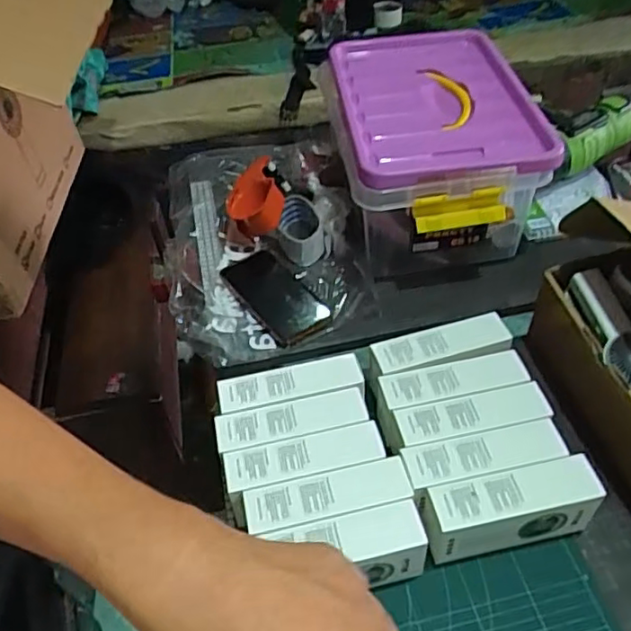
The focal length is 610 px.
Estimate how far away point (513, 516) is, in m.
0.515
